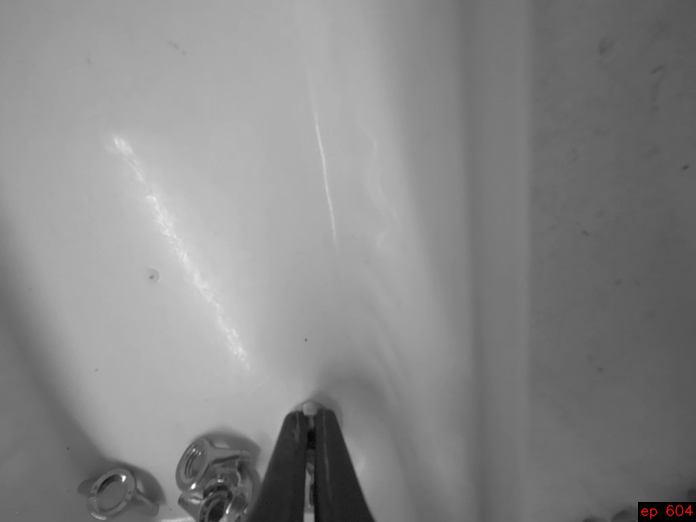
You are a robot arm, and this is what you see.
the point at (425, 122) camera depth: 8.8 cm.
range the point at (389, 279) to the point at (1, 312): 13.0 cm.
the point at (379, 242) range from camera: 9.6 cm.
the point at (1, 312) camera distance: 8.4 cm.
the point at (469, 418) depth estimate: 11.8 cm.
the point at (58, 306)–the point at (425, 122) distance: 12.9 cm.
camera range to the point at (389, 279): 10.0 cm.
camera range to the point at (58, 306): 8.7 cm.
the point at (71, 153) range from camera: 7.6 cm.
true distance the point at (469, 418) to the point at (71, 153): 15.8 cm.
